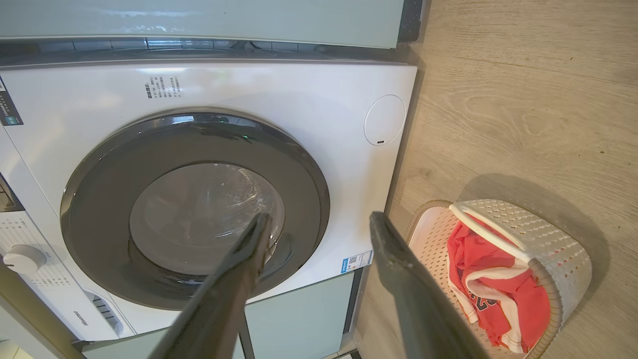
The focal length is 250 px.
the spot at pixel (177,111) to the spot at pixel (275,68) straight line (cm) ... 18
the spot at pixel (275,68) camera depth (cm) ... 43
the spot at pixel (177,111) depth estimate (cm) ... 38
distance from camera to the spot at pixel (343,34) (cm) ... 45
